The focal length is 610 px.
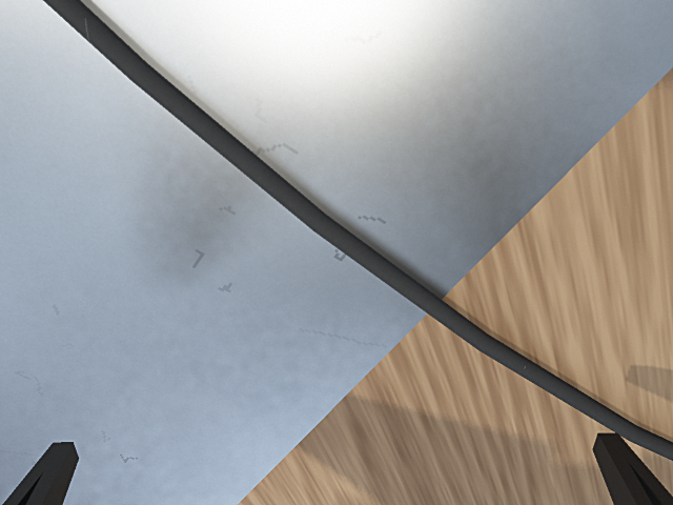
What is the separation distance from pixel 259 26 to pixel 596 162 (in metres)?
0.07

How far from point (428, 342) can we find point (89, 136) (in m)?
0.08

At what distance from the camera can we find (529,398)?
145mm

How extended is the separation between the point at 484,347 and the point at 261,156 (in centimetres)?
6.2

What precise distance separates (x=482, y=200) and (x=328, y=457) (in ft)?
0.27

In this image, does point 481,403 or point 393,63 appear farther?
point 481,403

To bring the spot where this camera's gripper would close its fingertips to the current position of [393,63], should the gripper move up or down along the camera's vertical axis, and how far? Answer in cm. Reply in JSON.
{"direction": "up", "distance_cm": 6.8}

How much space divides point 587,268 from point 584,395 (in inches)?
1.33

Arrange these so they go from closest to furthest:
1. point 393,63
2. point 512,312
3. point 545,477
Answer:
point 393,63
point 512,312
point 545,477

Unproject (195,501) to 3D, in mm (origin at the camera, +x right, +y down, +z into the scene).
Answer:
(-40, 70, 173)

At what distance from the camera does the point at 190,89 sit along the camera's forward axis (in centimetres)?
10.7

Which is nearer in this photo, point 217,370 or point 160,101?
point 160,101

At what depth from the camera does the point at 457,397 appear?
0.15 meters

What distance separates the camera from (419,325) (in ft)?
0.44

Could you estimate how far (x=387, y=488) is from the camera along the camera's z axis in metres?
0.17

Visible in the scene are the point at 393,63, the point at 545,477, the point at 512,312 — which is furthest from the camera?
the point at 545,477

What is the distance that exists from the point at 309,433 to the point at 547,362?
6.1 cm

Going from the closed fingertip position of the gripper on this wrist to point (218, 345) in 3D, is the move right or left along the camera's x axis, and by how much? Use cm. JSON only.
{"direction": "left", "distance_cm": 2.7}

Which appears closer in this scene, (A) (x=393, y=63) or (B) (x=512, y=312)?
(A) (x=393, y=63)

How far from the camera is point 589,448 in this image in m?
0.15

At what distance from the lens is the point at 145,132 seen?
4.41 inches

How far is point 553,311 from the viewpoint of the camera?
0.428 feet

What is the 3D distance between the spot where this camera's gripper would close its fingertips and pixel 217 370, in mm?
42

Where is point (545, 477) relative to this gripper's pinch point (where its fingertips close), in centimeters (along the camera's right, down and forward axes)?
(5.5, 2.3, 4.7)

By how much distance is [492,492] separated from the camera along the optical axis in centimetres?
16.5

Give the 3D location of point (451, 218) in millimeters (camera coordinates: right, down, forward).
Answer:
(22, -7, 119)

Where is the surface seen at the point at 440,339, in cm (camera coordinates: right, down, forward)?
(2.3, 1.9, 13.6)
